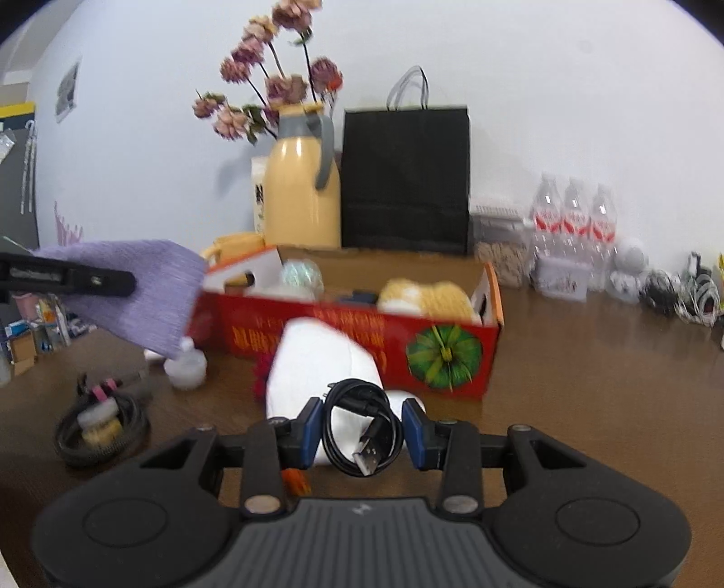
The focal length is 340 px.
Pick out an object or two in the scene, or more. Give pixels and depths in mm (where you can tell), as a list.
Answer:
- box [355, 334]: 270 mm
- small white bottle [185, 364]
- coiled black USB cable [362, 425]

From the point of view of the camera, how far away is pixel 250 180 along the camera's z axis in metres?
0.825

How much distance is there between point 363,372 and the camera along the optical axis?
236 millimetres

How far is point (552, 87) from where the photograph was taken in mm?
490

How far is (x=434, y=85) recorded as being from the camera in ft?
1.910

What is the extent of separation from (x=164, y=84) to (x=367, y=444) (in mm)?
1306

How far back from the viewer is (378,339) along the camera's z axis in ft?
0.873

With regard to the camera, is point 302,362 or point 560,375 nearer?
point 302,362

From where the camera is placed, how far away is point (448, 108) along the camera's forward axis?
19.64 inches

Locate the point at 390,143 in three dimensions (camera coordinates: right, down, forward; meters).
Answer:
(0.052, -0.349, 0.576)

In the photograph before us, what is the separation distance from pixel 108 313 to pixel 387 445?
0.185 m

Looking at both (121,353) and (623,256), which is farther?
(623,256)

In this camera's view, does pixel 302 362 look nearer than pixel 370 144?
Yes

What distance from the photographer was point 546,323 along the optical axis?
0.423 m

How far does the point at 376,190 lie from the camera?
24.40 inches

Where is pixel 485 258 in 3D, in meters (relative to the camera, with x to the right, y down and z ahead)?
(0.221, -0.123, 0.572)

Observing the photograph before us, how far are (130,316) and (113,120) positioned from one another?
1.457m

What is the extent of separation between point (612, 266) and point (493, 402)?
53.8 centimetres
